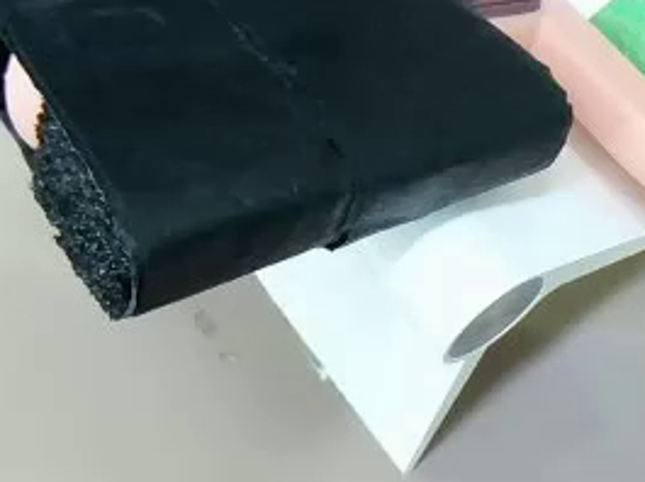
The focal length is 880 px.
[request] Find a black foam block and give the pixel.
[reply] (261,76)
